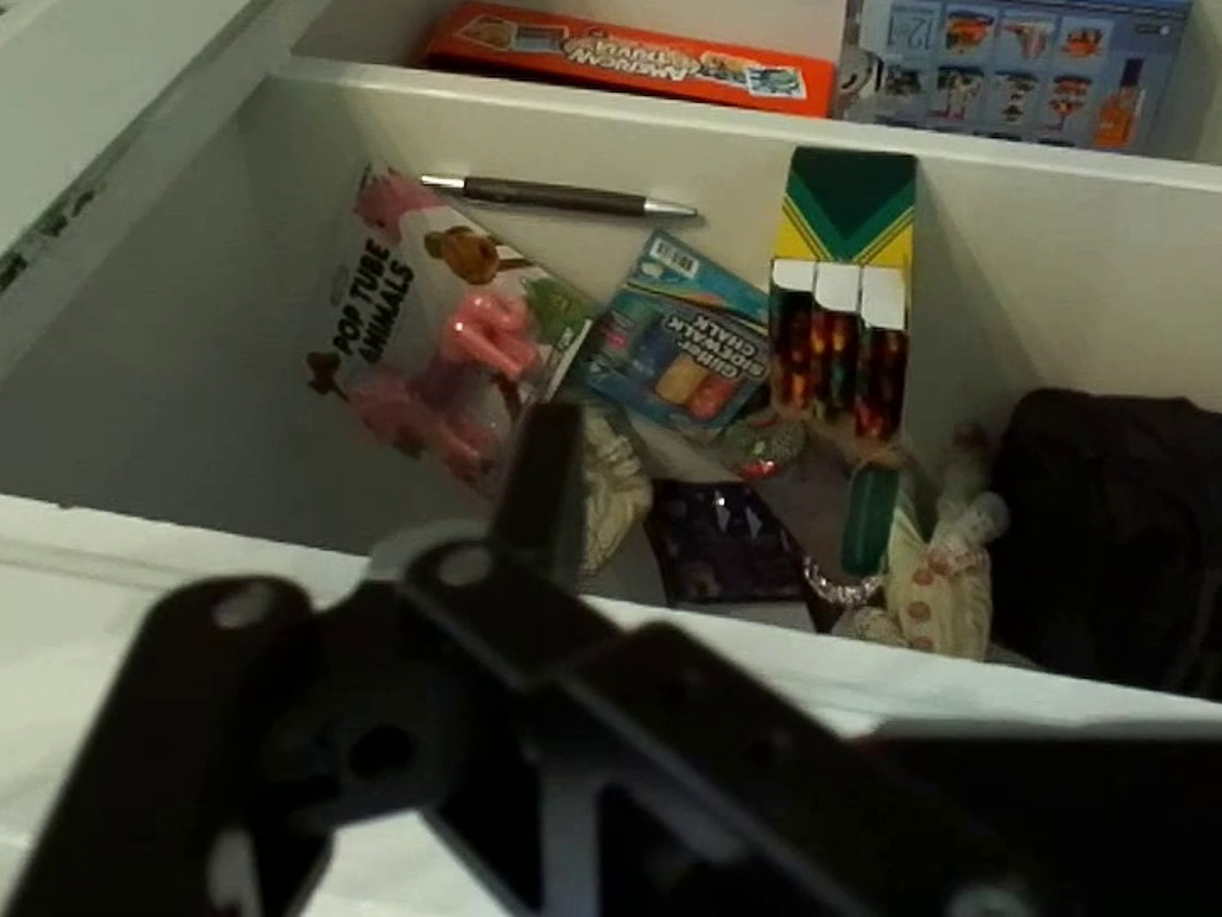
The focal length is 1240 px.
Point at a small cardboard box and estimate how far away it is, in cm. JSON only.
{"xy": [1011, 36], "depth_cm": 75.3}
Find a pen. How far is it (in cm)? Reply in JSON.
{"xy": [508, 193], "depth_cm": 60.5}
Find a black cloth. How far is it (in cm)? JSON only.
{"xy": [1131, 607], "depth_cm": 59.6}
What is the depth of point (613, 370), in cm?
64.2
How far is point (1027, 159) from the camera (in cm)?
55.8
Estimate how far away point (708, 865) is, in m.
0.081
